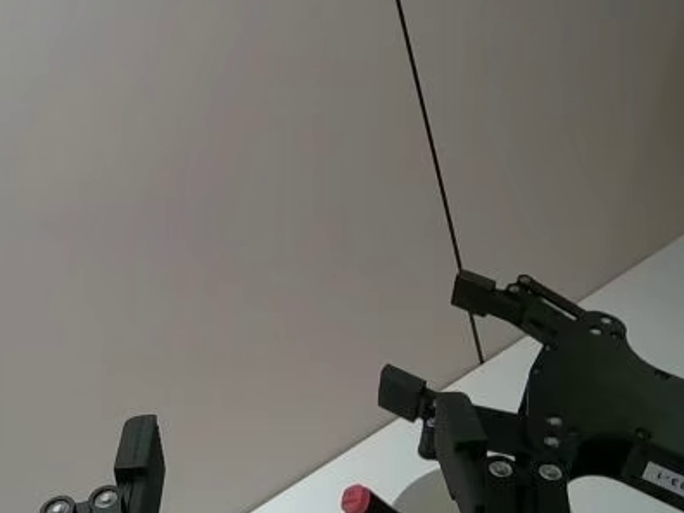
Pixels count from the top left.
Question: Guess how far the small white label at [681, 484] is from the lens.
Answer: roughly 25.6 centimeters

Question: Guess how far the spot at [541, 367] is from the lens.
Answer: roughly 28.5 centimeters

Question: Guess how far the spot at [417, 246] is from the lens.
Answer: roughly 58.4 centimeters

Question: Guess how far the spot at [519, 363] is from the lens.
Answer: roughly 63.9 centimeters

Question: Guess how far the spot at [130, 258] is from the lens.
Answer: roughly 44.8 centimeters

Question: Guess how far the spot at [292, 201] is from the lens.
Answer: roughly 50.9 centimeters

